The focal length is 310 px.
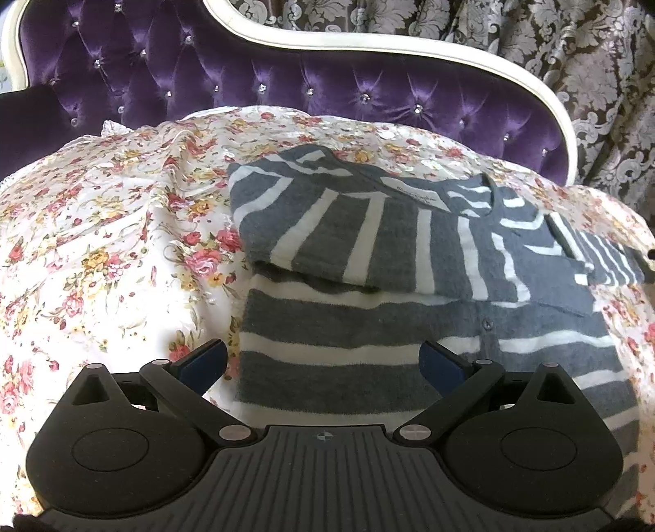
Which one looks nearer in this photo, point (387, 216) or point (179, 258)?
point (179, 258)

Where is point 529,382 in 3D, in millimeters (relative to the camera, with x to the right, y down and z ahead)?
(62, 33, 72)

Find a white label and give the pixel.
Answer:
[417,196]

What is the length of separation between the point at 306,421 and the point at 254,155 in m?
0.297

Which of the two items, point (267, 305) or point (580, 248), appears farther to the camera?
point (580, 248)

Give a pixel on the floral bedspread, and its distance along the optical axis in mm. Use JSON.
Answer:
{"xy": [102, 228], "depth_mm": 220}

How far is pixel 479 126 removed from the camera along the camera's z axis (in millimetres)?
451

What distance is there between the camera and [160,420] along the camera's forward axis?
0.193 ft

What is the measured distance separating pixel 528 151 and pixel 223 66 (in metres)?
0.598

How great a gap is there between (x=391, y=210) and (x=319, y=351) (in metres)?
0.133

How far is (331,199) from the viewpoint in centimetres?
24.5

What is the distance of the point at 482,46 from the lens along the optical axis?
387mm

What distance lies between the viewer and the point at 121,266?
19.2 cm

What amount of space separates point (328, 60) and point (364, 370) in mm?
511

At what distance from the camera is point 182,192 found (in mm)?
263

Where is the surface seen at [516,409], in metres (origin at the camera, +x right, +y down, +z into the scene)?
(0.049, 0.035, 0.060)

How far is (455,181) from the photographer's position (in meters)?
0.343

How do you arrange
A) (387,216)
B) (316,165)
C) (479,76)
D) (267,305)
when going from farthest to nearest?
(479,76) → (316,165) → (387,216) → (267,305)

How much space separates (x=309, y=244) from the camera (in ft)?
0.644
